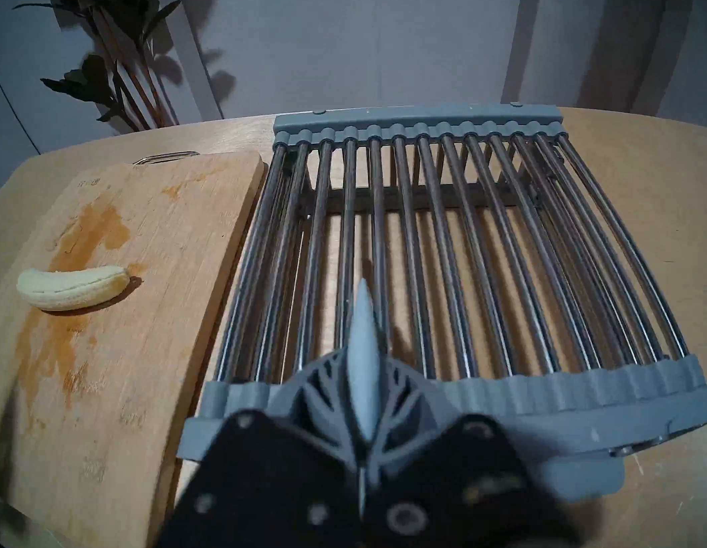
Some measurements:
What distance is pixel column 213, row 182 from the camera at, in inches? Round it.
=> 12
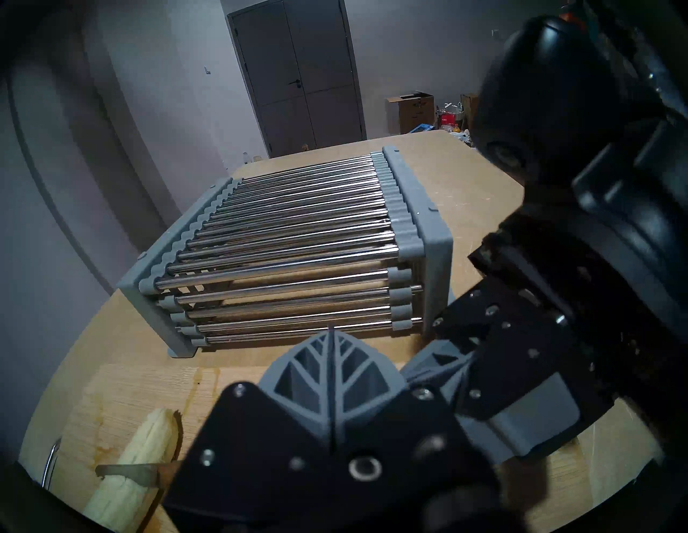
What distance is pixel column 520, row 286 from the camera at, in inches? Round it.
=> 4
